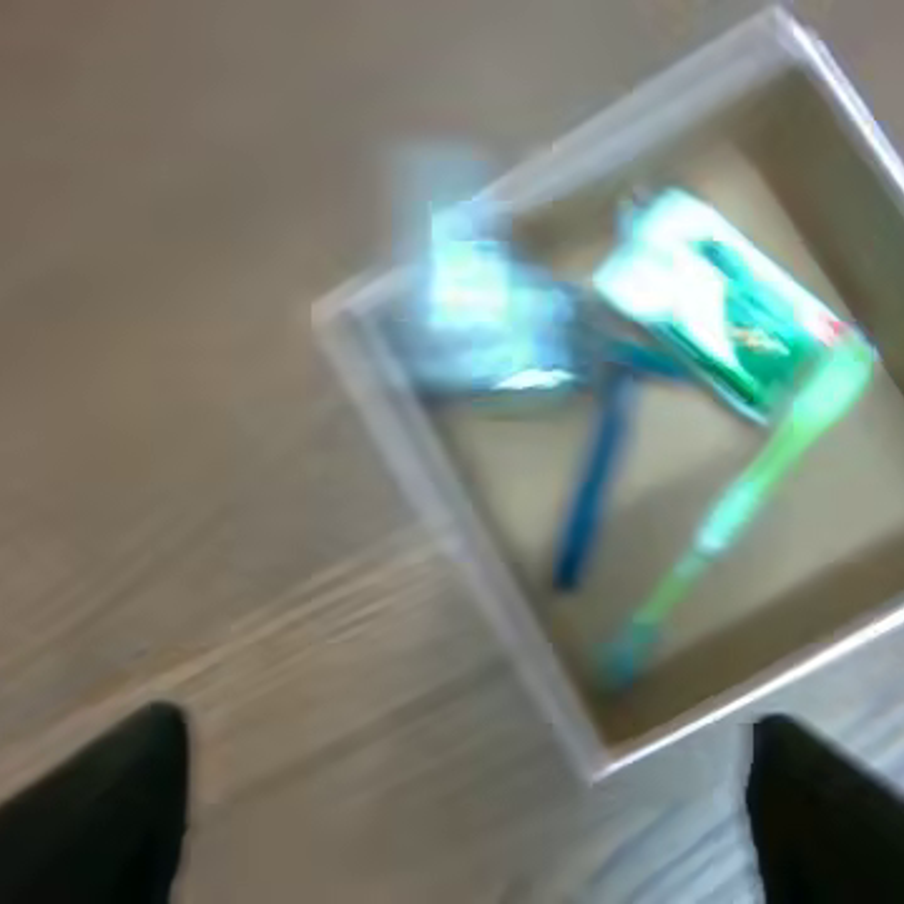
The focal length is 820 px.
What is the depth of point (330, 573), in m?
0.394
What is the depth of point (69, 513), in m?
0.417
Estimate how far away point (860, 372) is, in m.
0.357
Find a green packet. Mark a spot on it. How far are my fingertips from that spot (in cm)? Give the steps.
Where the fingertips would meet: pixel (466, 742), depth ≈ 9.5 cm
Green packet: pixel (686, 277), depth ≈ 34.3 cm
Forward = object depth - fingertip depth = 34.3 - 9.5 = 24.8 cm
Right of the fingertips ≈ 9.0 cm
Down from the fingertips ≈ -10.8 cm
Distance = √(forward² + right² + down²) = √(24.8² + 9.0² + (-10.8)²) = 28.5 cm
